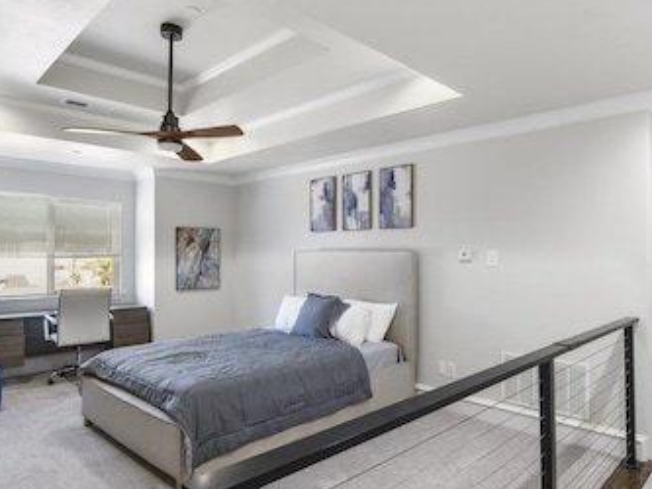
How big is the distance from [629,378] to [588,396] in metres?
0.53

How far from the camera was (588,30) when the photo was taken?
2379 millimetres

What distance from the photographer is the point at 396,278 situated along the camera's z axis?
456 centimetres

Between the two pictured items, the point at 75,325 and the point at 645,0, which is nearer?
the point at 645,0

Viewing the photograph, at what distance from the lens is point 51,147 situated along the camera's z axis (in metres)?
5.14

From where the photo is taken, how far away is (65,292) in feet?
17.6

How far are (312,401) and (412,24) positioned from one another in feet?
8.12

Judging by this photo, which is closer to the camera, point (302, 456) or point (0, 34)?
point (302, 456)

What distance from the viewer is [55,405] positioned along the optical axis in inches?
181

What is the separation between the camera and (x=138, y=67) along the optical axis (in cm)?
437

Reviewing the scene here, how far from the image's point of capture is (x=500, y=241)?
391 centimetres

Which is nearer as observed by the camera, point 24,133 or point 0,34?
point 0,34

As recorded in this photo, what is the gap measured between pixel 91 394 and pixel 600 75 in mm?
4236

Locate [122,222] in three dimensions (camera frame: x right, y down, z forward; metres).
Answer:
(-2.64, -0.26, 6.71)

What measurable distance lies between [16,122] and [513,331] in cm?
470

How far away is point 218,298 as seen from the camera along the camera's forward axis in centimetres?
667

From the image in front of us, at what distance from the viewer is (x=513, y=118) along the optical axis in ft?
12.5

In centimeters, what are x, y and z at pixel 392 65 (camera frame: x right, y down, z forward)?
(52, -133, 375)

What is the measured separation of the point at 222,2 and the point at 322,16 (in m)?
1.08

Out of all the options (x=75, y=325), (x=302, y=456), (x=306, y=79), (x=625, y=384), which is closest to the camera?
(x=302, y=456)

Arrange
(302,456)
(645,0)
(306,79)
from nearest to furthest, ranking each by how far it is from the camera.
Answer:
(302,456), (645,0), (306,79)

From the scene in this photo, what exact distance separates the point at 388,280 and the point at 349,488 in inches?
87.7

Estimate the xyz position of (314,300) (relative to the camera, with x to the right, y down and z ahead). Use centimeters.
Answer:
(-9, 57, 480)
